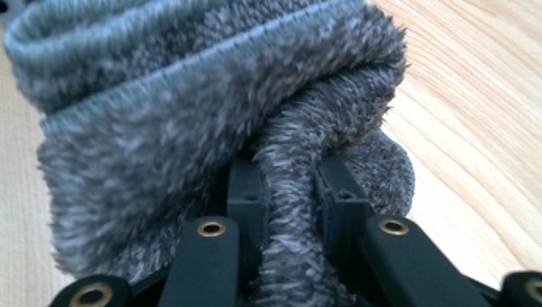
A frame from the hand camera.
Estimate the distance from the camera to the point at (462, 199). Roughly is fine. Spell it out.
seventeen centimetres
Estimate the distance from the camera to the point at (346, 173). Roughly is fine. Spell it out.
nine centimetres
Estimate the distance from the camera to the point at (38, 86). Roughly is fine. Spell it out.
seven centimetres
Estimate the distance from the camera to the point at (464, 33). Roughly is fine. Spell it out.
twenty-four centimetres
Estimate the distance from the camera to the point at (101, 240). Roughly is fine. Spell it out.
eight centimetres
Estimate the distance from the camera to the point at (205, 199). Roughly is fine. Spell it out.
nine centimetres
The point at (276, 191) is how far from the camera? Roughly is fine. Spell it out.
eight centimetres
